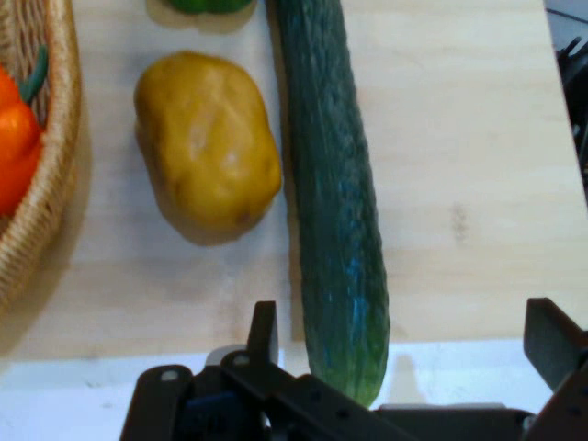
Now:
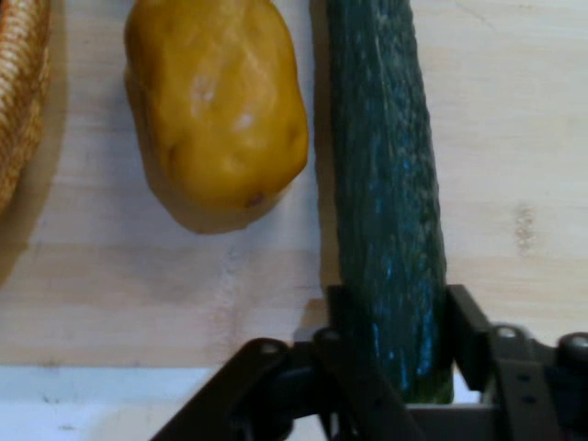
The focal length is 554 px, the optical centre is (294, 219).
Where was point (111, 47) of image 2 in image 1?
[123, 106]
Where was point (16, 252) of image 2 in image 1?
[62, 271]
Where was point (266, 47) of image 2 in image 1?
[242, 103]
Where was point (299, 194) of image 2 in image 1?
[278, 210]
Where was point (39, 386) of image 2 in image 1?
[87, 372]
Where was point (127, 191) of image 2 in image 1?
[143, 218]
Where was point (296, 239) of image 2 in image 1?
[278, 245]
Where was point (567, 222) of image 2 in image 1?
[490, 217]
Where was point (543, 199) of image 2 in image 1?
[470, 200]
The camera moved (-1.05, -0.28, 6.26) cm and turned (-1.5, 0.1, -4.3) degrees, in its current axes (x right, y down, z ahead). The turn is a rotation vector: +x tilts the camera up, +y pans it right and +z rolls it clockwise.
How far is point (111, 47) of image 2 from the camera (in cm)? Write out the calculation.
Match in image 1: (123, 106)
Lens distortion: small
Corrected for the turn = (123, 106) rotated by (1.5, -0.1, 4.3) degrees = (130, 78)
Parallax in y = 78 - 47 = 31 px
Pixels from centre = 78 - 219 = -141 px
Depth = (focal length * move down - pixels from centre * move ahead) / parallax = (554 * (-0.28) - (-141) * 6.26) / 31 = (-155.12 - (-882.66)) / 31 = 727.54 / 31 = 23.5 cm
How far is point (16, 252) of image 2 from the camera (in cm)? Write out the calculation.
Match in image 1: (62, 271)
Lens distortion: small
Corrected for the turn = (62, 271) rotated by (1.5, -0.1, 4.3) degrees = (59, 239)
Parallax in x = 59 - 16 = 43 px
Pixels from centre = 59 - 294 = -235 px
Depth = (focal length * move right - pixels from centre * move ahead) / parallax = (554 * (-1.05) - (-235) * 6.26) / 43 = (-581.7 - (-1471.1)) / 43 = 889.4 / 43 = 20.7 cm
